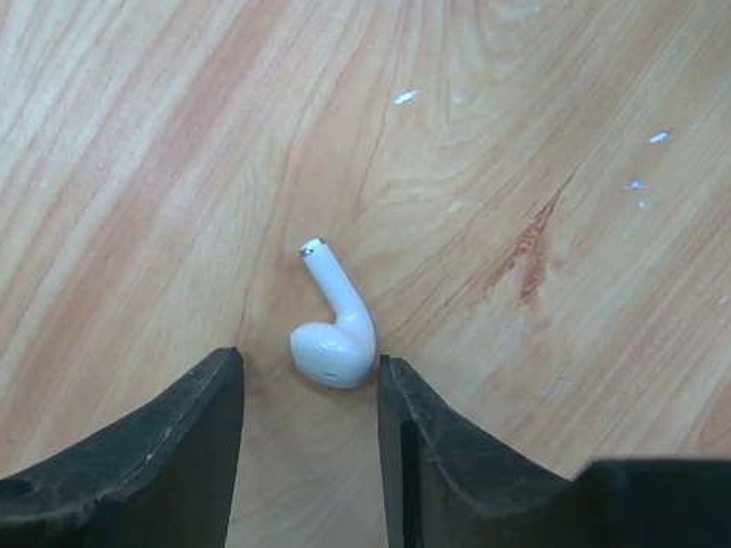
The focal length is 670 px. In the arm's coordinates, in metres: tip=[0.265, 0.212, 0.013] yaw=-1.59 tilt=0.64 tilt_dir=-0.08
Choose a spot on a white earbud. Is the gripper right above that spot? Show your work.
White earbud: at (333, 349)
Going straight down, the gripper lands at: (307, 372)
Offset right in the image ≈ 0.006 m
Offset up in the image ≈ 0.006 m
Image right, in the arm's axes = (cos(yaw), sin(yaw)) = (cos(-1.59), sin(-1.59)) = (-0.019, -1.000)
Image up, in the arm's axes = (-sin(yaw), cos(yaw)) = (1.000, -0.019)
Move = offset right × image right + offset up × image up = 0.006 × (-0.019, -1.000) + 0.006 × (1.000, -0.019) = (0.006, -0.006) m
Target = tip + move = (0.265, 0.212) + (0.006, -0.006) = (0.271, 0.206) m
Length of the move = √(0.006² + (-0.006)²) = 0.008 m
Lined up (within 0.02 m)? 0.008 < 0.02, so yes
